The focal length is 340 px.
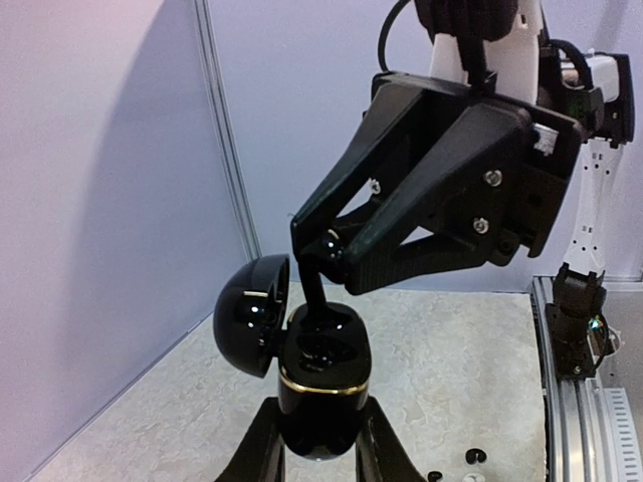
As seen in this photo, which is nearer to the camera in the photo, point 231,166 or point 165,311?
point 165,311

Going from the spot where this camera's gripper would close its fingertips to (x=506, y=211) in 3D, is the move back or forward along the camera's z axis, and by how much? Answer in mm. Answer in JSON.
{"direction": "forward", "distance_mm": 30}

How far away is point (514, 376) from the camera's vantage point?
44.2 centimetres

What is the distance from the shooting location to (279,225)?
904 millimetres

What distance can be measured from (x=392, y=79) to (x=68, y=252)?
0.598 metres

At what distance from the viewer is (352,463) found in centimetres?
37.4

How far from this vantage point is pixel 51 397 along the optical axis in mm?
429

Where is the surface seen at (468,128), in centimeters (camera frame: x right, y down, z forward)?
(5.0, -3.6, 10.3)

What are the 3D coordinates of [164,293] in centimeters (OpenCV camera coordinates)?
(-33.8, 12.7, 69.2)

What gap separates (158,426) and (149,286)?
297mm

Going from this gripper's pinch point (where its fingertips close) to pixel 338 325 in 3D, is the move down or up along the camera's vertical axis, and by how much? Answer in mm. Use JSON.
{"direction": "up", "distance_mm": 27}

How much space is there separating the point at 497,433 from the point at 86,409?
693mm

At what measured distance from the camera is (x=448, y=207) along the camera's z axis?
0.422 feet

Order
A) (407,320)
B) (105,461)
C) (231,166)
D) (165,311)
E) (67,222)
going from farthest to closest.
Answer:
(231,166)
(165,311)
(407,320)
(67,222)
(105,461)

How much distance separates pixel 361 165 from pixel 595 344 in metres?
0.598

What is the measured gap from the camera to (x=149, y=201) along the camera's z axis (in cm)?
65.4

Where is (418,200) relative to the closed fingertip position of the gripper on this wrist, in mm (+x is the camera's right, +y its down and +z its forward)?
(28, -63, 2)

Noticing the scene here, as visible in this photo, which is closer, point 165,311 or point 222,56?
point 165,311

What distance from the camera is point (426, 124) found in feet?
0.422

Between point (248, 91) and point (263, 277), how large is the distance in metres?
0.794

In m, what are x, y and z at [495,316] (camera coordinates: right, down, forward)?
(0.338, 0.154, 0.583)

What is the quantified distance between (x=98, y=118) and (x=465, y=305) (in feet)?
2.647

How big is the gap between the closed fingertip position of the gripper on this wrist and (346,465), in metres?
0.371

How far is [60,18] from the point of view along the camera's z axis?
16.14 inches

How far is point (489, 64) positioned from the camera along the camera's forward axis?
119mm

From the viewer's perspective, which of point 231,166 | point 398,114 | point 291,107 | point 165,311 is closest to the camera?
point 398,114
